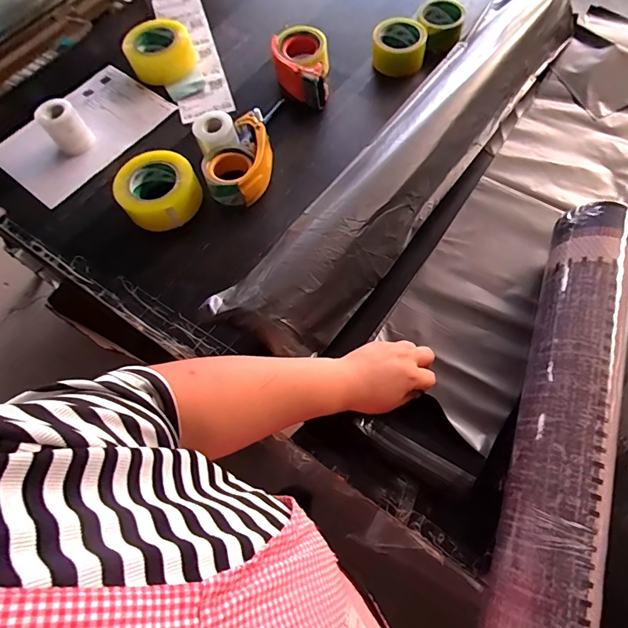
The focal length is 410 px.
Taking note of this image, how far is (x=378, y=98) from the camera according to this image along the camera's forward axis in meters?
0.80

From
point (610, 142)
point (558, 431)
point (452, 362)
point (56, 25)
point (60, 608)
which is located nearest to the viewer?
point (60, 608)

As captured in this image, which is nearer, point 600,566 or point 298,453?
point 600,566

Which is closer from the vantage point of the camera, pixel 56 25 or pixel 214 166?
pixel 214 166

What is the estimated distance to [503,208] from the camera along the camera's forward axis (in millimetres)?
637

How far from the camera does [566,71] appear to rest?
0.73 m

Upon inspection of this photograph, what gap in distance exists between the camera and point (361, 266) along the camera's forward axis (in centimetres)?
55.8

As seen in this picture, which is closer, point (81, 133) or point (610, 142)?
point (610, 142)

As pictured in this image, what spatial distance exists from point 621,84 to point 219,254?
2.438 feet

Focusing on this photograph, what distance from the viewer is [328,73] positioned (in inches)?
31.89

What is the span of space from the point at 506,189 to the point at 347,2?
57.1 cm

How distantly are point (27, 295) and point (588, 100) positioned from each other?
185.5 cm

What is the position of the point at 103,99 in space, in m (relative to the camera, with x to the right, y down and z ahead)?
(-0.414, -0.423, 0.882)

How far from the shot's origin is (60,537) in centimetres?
18.8

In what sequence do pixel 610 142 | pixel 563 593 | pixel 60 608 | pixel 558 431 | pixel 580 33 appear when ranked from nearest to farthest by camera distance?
pixel 60 608 → pixel 563 593 → pixel 558 431 → pixel 610 142 → pixel 580 33

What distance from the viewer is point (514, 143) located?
27.62 inches

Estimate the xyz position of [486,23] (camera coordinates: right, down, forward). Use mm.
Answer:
(297, -495, 720)

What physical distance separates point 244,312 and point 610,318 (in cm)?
42.1

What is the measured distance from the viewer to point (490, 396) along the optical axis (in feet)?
1.73

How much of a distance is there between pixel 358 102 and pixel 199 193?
348 mm

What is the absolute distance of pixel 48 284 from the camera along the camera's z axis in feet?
5.19

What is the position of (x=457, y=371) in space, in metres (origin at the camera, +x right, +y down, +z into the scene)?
(0.195, 0.079, 0.540)

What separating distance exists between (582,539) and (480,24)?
0.80 metres
